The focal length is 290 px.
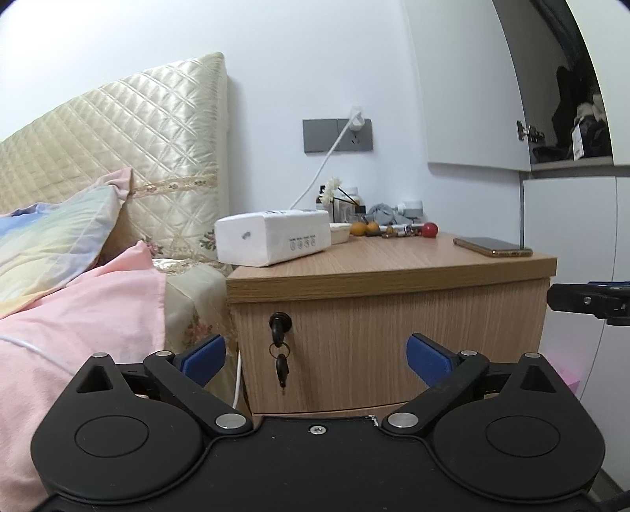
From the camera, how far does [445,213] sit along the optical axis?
0.711 meters

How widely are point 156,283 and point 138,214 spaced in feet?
1.033

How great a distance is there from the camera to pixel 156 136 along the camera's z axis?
20.43 inches

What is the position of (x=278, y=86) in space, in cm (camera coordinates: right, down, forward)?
(-10.5, -44.3, 63.2)

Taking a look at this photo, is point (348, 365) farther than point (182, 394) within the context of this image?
Yes

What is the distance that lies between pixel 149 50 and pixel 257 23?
1.074ft

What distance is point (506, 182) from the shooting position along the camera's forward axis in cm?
69.8

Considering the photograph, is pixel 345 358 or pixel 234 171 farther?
pixel 234 171

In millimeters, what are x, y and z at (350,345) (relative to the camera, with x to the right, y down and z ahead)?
(31, 83, 293)

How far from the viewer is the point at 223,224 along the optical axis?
33.4 centimetres

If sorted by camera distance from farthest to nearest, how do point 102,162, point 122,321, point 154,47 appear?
1. point 154,47
2. point 102,162
3. point 122,321

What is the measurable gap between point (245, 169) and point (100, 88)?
19.00 inches

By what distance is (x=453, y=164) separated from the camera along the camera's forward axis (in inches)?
27.03

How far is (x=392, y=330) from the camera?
0.960ft

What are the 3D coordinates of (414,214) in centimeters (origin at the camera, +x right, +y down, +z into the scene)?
(22.2, -11.9, 66.7)

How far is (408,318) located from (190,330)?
0.895 feet

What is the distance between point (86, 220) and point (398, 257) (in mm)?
524

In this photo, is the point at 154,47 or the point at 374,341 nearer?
the point at 374,341

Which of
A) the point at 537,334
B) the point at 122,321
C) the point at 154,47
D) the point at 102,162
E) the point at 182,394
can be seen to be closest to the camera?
the point at 182,394

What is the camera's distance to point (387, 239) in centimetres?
50.9

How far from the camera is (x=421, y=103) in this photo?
63.9 cm

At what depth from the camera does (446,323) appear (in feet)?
0.968

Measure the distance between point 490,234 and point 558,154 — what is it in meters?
0.320
